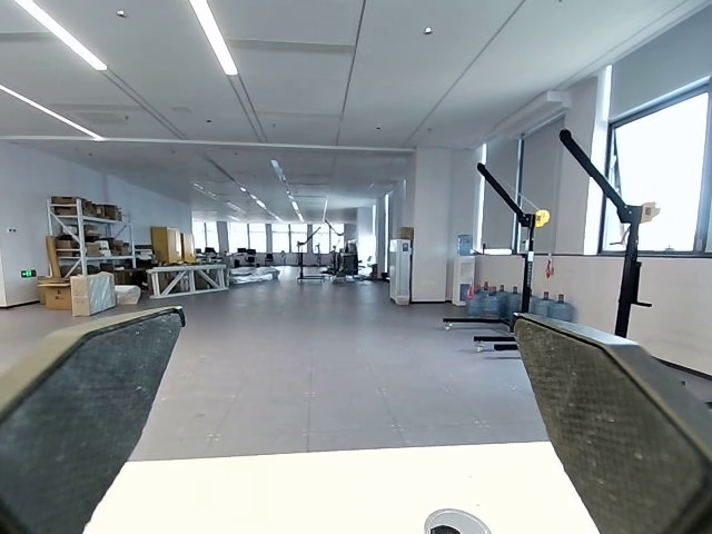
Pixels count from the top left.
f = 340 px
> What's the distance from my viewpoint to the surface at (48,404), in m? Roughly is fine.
That's 0.05 m.
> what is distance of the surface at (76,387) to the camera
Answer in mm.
Somewhere near 61 mm.
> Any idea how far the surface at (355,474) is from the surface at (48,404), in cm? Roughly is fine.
Just about 35 cm.
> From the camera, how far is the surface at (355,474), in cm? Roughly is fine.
It's about 35 cm away.
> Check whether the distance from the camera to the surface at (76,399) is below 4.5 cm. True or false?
false
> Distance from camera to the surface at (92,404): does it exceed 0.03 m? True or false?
true
